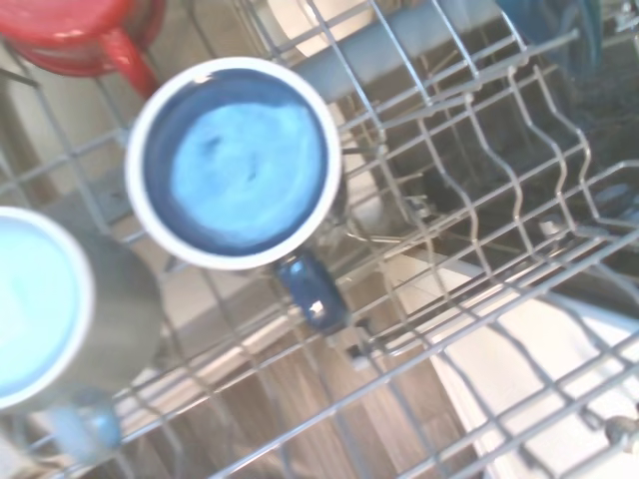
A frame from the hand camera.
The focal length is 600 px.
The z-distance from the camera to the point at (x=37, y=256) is 8.7 in.
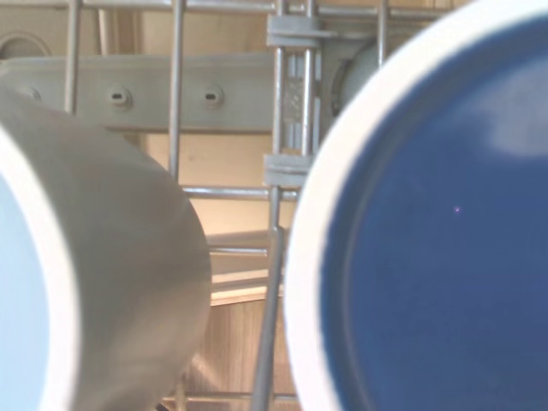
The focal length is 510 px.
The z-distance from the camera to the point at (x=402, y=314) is 3.0 in.
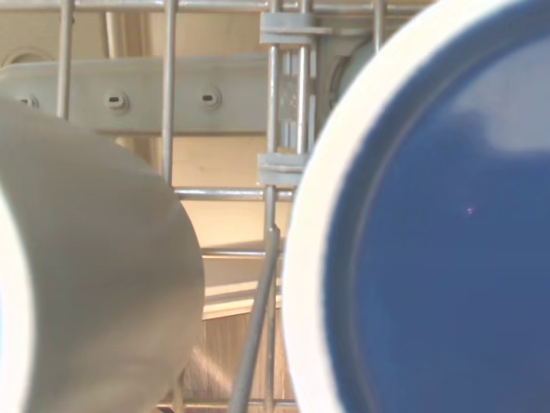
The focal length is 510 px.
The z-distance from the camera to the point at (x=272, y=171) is 6.0 in.
